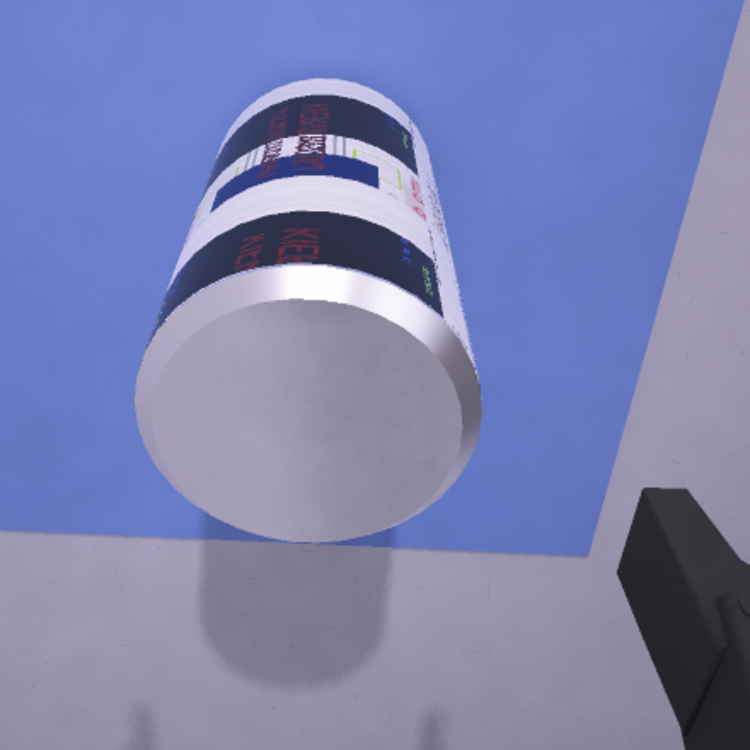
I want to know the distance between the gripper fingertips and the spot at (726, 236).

Approx. 19.9 cm.

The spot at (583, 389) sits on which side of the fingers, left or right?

Right.

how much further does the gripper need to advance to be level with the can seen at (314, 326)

Approx. 3.0 cm.

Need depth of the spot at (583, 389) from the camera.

Approx. 29.4 cm.

